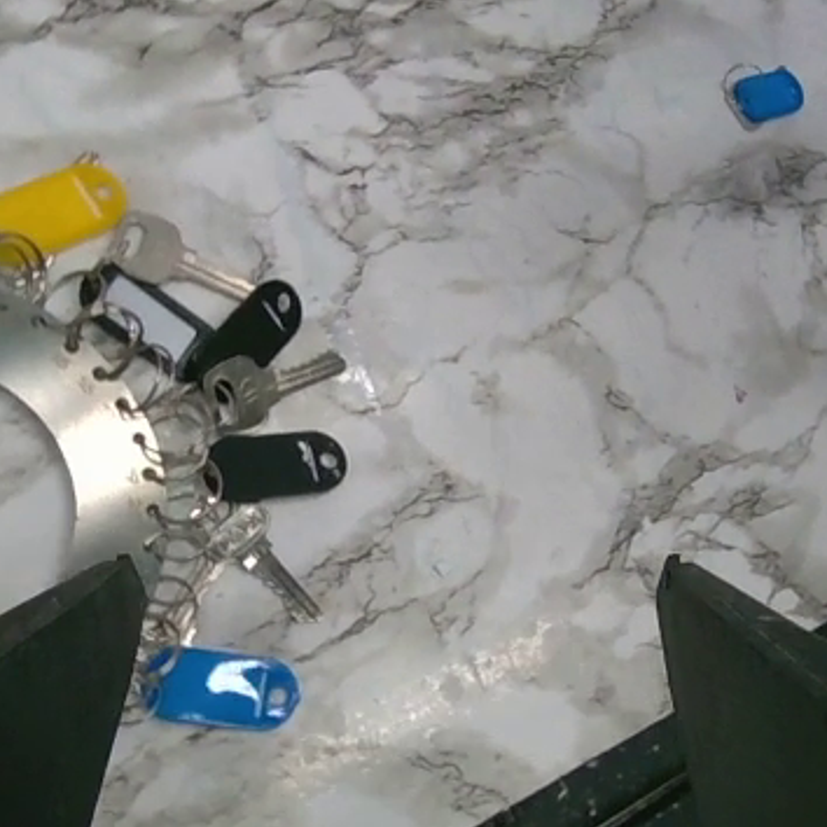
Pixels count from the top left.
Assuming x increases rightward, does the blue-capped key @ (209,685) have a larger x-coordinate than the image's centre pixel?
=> no
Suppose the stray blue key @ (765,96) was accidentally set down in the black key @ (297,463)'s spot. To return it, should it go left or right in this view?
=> right
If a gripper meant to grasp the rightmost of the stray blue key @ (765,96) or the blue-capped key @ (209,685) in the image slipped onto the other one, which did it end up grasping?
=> the blue-capped key
